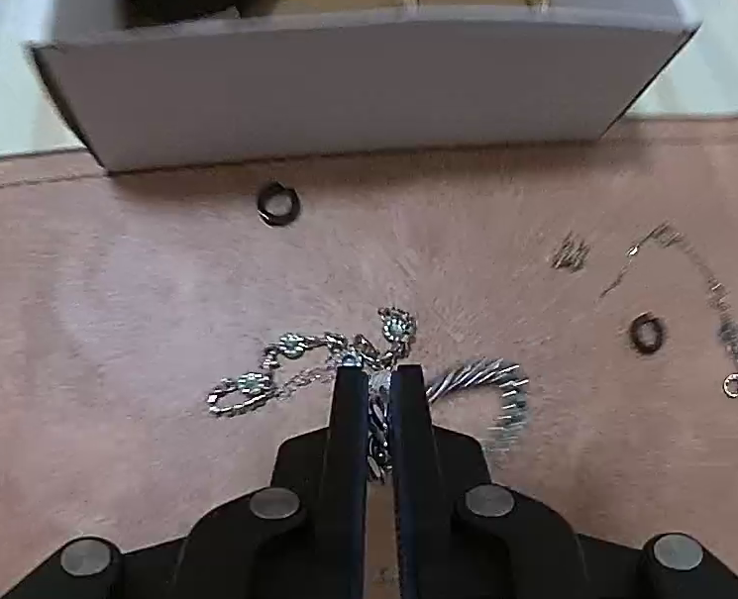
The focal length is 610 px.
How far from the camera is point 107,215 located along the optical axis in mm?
180

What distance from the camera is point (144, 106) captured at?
149 millimetres

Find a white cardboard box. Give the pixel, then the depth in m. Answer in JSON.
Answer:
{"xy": [360, 87], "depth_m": 0.157}

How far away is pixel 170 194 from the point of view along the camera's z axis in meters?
0.185

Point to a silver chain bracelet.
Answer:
[474, 381]

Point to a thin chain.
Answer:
(716, 291)

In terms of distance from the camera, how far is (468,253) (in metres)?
0.193

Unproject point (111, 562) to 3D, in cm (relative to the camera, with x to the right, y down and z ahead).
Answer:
(-3.4, 3.6, 7.0)

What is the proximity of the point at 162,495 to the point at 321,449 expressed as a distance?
86mm

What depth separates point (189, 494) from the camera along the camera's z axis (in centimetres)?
16.4

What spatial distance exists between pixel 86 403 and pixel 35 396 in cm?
1.8

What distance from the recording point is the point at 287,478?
0.094 meters

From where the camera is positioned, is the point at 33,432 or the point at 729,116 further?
the point at 729,116

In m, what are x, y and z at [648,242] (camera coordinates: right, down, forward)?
(0.101, -0.019, 0.202)

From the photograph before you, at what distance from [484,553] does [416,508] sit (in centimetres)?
1.3

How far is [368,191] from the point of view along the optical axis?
193 mm

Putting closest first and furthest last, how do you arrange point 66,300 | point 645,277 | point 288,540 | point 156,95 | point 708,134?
1. point 288,540
2. point 156,95
3. point 66,300
4. point 645,277
5. point 708,134

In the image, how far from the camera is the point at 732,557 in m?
0.177

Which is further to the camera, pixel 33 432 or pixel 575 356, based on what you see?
pixel 575 356

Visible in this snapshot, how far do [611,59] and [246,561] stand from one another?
0.158 metres
